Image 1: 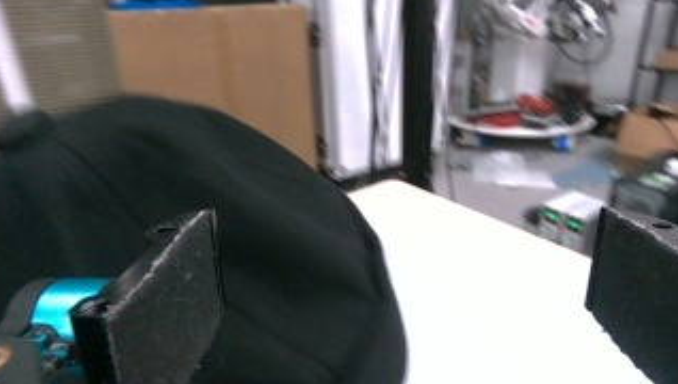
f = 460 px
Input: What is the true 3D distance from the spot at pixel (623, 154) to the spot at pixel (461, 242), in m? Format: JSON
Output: {"value_m": 2.18}
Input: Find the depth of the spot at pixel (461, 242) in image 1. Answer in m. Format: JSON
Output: {"value_m": 0.56}
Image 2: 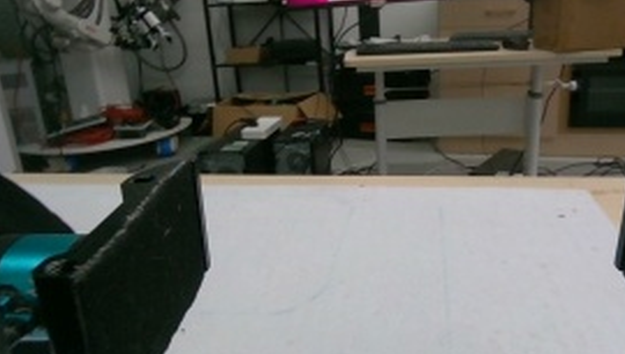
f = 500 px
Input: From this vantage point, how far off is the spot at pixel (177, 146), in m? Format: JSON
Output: {"value_m": 2.99}
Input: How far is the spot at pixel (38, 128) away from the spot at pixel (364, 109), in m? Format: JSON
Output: {"value_m": 1.77}
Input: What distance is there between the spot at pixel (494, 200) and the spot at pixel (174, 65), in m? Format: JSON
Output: {"value_m": 3.28}
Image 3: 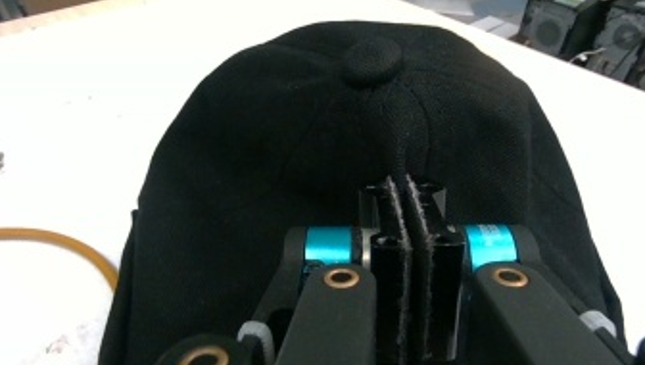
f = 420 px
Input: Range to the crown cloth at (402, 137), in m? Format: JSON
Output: {"value_m": 0.12}
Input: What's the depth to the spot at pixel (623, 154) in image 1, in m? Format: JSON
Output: {"value_m": 2.30}
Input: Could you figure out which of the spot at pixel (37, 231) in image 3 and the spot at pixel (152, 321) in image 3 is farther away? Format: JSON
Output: {"value": "spot at pixel (37, 231) in image 3"}
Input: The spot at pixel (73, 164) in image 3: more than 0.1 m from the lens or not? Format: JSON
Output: {"value": true}
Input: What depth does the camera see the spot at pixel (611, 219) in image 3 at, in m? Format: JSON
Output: {"value_m": 0.21}
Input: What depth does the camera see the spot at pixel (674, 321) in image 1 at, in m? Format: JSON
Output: {"value_m": 0.07}
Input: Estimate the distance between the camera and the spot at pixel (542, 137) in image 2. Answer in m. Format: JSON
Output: {"value_m": 2.47}
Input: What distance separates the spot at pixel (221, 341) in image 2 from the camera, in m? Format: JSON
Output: {"value_m": 0.26}
